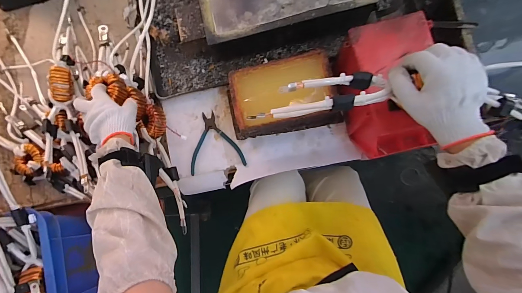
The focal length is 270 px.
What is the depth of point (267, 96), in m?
0.523
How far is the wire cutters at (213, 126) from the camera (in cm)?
59.4
